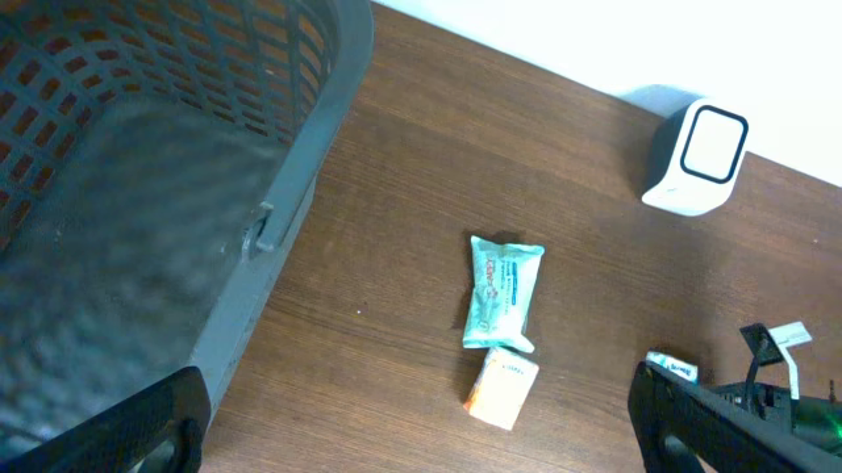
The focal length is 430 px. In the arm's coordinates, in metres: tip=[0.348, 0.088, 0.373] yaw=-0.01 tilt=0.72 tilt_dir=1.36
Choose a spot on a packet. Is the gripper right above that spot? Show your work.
Packet: at (507, 263)
Going straight down, the gripper lands at: (357, 354)
Offset right in the picture ≈ 0.164 m
Offset up in the picture ≈ 0.102 m
Picture right, in the arm's axes = (cos(yaw), sin(yaw)) = (cos(-0.01), sin(-0.01)) = (1.000, -0.010)
Picture up, in the arm's axes = (-sin(yaw), cos(yaw)) = (0.010, 1.000)
Move = offset right × picture right + offset up × picture up = 0.164 × (1.000, -0.010) + 0.102 × (0.010, 1.000) = (0.165, 0.100) m
Target = tip + move = (0.348, 0.088) + (0.165, 0.100) = (0.513, 0.188) m
Distance to move = √(0.165² + 0.100²) = 0.193 m
Lined up (within 0.02 m)? 0.193 ≥ 0.02, so no
